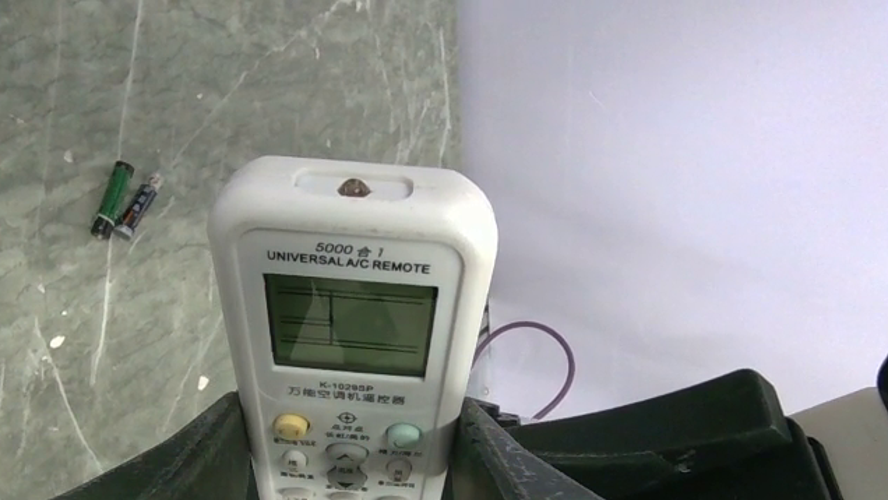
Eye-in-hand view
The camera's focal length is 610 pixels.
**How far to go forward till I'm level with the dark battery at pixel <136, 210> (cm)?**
The dark battery at pixel <136, 210> is 18.4 cm ahead.

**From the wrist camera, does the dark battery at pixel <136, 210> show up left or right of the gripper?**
Easy: left.

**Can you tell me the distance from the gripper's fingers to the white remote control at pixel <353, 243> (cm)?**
About 6.2 cm straight-line.

